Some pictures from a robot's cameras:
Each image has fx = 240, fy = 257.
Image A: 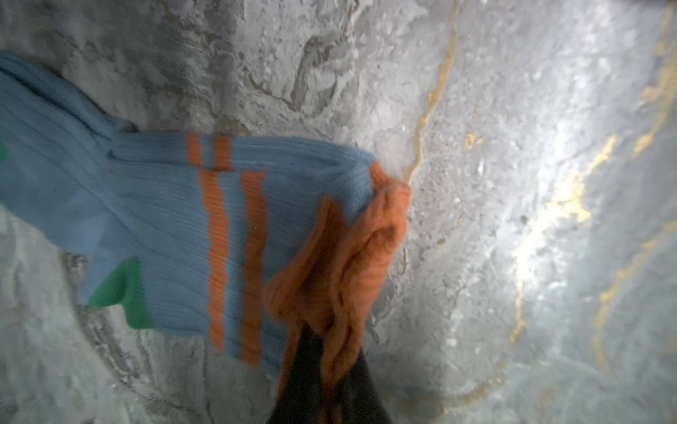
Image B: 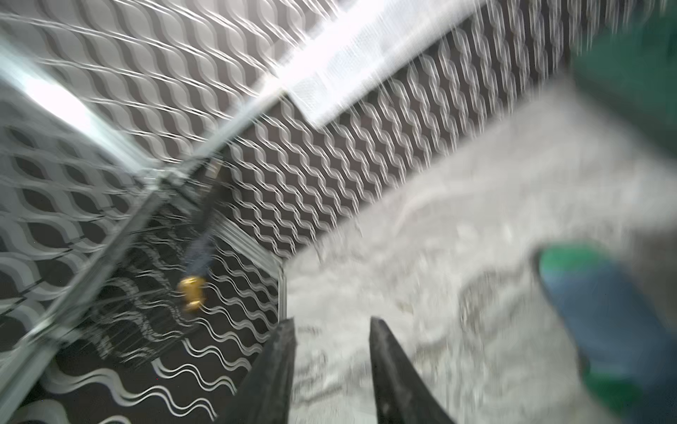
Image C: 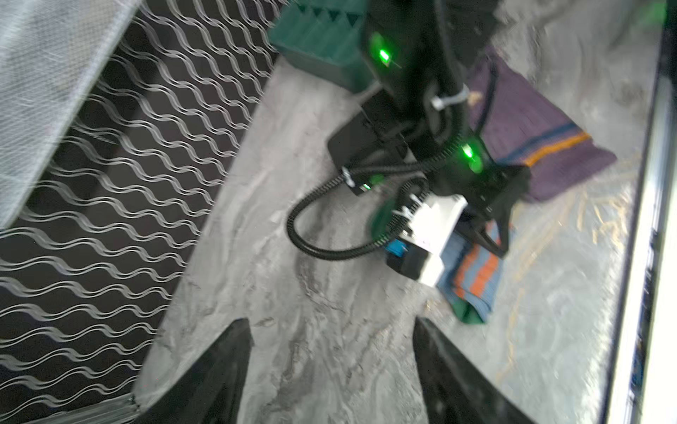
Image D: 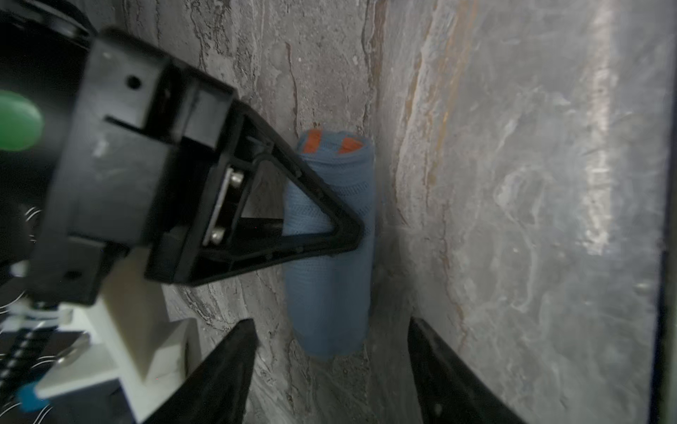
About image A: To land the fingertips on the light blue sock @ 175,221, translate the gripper 7.7 cm to the left, 2.5 cm up and 4.1 cm forward.
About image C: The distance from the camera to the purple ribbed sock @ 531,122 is 31.8 cm.
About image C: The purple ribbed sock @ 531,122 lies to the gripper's right.
